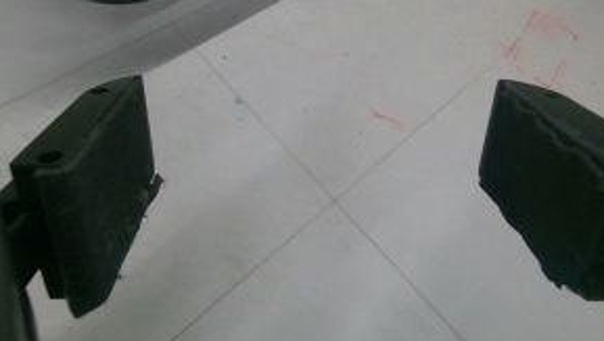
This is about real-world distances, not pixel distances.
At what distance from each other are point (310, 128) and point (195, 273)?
6.5cm

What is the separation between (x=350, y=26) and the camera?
19.1 centimetres

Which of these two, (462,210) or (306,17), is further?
(306,17)

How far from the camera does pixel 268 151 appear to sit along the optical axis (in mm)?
156

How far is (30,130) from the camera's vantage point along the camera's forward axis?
0.460ft

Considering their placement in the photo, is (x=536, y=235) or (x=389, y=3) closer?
(x=536, y=235)

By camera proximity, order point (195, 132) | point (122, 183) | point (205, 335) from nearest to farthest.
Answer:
point (122, 183), point (205, 335), point (195, 132)

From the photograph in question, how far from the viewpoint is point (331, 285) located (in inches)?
5.56

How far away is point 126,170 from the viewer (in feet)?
0.292

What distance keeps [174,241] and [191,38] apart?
0.080m

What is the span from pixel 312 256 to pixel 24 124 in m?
0.101

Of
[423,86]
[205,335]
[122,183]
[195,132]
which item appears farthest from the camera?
[423,86]

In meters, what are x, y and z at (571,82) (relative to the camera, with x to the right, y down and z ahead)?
(0.123, -0.040, 0.206)

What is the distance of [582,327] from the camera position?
6.10 inches

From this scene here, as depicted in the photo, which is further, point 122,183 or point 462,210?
point 462,210

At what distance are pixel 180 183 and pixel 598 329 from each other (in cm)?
14.7

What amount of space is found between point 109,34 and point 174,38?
0.023m

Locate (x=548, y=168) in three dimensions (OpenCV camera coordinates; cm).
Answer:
(4.5, 0.0, 8.5)

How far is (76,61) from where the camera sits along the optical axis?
155 millimetres

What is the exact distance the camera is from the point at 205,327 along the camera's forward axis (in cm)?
12.8

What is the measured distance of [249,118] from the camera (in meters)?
0.160

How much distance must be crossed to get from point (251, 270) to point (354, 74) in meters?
0.088

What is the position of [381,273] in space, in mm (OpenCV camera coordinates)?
(25, 33, 147)
